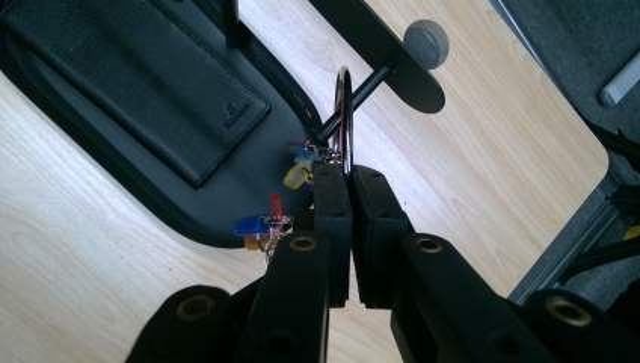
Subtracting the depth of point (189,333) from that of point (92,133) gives 21cm.
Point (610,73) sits 116cm from the camera.
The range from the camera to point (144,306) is 28cm.
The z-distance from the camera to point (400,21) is 32cm.
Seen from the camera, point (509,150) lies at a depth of 35cm.
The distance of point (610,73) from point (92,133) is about 155cm.
